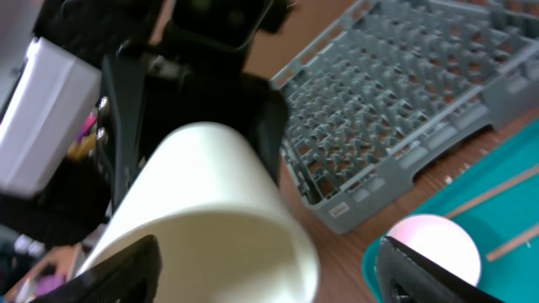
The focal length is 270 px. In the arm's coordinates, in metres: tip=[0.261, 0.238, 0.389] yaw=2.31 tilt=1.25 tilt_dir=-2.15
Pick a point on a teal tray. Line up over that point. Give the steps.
Teal tray: at (494, 221)
Spot straight below the gripper: (266, 250)
Gap right in the image ≈ 0.103 m
Gap up in the image ≈ 0.144 m
Image right, in the arm's axes = (cos(yaw), sin(yaw)) = (cos(2.31), sin(2.31)) = (-0.674, 0.739)
Image up, in the arm's axes = (-sin(yaw), cos(yaw)) = (-0.739, -0.674)
Move = gap right × image right + gap up × image up = 0.103 × (-0.674, 0.739) + 0.144 × (-0.739, -0.674) = (-0.176, -0.021) m
Goal = tip + move = (0.261, 0.238) + (-0.176, -0.021) = (0.085, 0.217) m
Distance to move = √((-0.176)² + (-0.021)²) = 0.177 m
Already lined up (within 0.02 m)? 0.177 ≥ 0.02, so no
